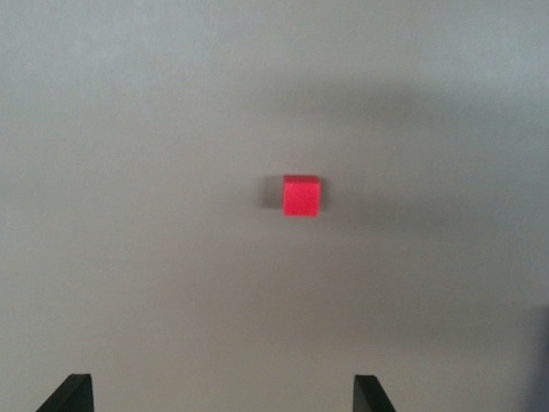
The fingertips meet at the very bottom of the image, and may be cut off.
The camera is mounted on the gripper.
1. The red cube on the left side of the tool? True or false?
false
2. How far is the red cube beyond where the jaws currently end, along the gripper axis?
About 0.281 m, forward only.
